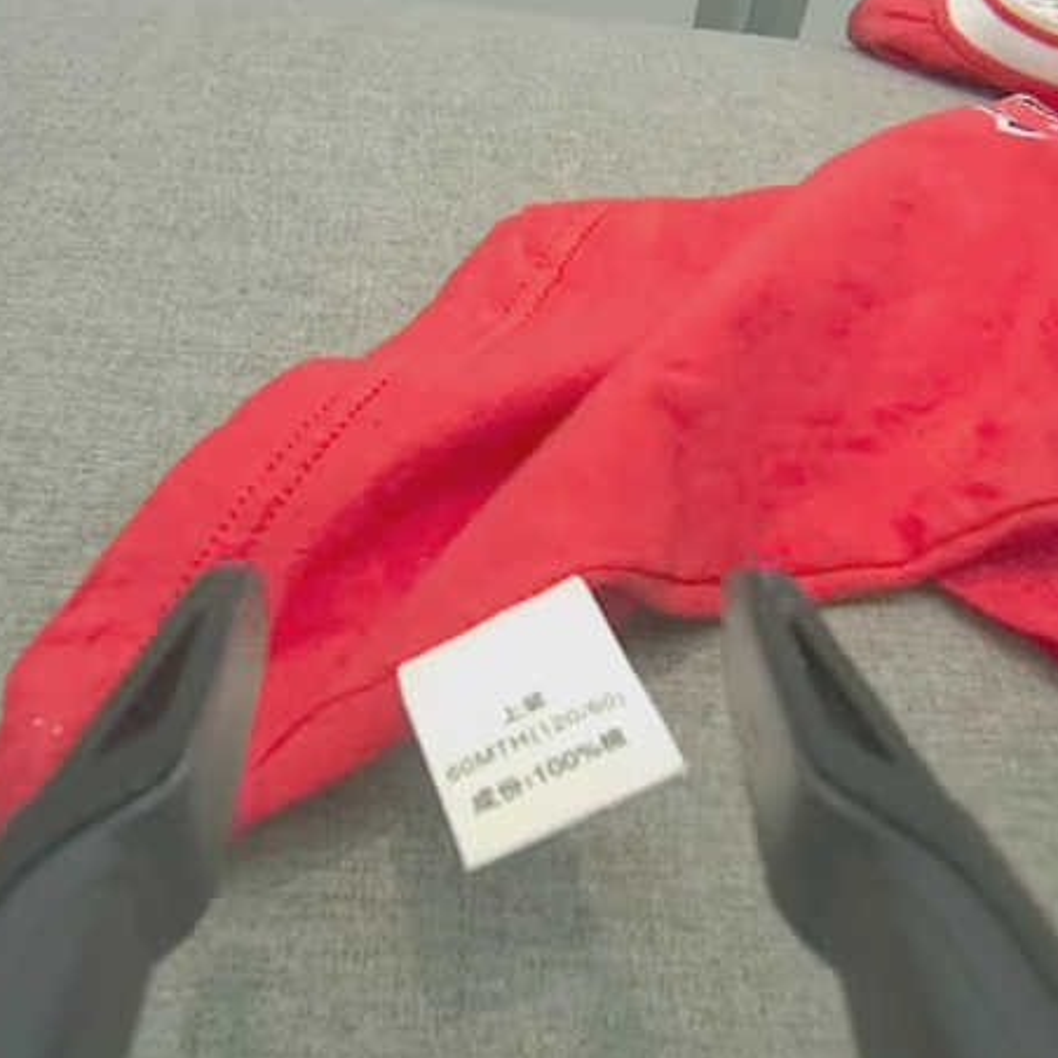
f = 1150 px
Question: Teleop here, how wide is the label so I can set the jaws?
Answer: 1.0 inches

